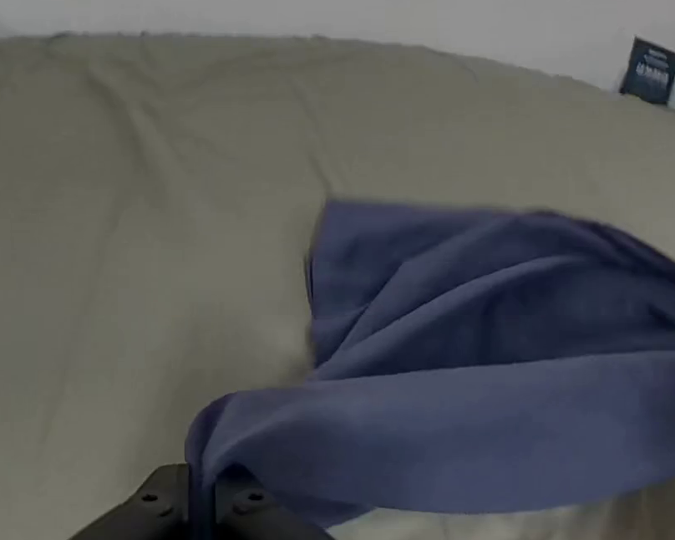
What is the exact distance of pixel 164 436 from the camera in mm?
231

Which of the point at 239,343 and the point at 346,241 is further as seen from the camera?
the point at 346,241

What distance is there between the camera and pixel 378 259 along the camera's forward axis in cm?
34.5

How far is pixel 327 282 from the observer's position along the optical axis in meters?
0.326

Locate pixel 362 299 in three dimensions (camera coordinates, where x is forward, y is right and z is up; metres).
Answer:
(0.317, 0.017, -0.019)

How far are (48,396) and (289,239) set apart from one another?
0.206 m

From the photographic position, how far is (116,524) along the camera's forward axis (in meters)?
0.074

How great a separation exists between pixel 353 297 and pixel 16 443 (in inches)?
8.93

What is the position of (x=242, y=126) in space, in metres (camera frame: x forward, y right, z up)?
(0.486, -0.097, 0.154)

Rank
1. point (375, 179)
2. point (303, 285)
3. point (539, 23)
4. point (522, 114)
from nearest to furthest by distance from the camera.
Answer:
1. point (303, 285)
2. point (375, 179)
3. point (522, 114)
4. point (539, 23)

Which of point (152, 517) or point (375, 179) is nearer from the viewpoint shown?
point (152, 517)

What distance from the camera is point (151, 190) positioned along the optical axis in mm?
378

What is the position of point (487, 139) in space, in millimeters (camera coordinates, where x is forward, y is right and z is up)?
(566, 191, 156)

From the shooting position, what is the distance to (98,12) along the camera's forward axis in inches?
30.71

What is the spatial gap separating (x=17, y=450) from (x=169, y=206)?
22.8cm

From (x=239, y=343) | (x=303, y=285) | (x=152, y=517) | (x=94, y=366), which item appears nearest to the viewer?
(x=152, y=517)

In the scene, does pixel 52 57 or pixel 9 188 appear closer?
pixel 9 188

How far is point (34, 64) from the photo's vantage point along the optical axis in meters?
0.582

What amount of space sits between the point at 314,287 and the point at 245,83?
0.377 meters

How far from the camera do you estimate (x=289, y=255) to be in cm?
34.7

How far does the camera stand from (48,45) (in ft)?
2.153

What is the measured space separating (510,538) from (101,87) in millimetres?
628

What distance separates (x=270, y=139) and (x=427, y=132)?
19.1 centimetres
